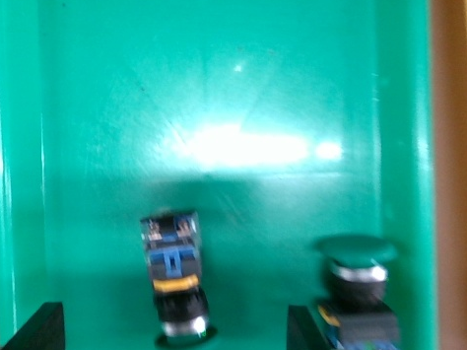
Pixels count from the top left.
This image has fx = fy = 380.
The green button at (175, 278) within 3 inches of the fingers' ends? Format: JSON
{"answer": true}
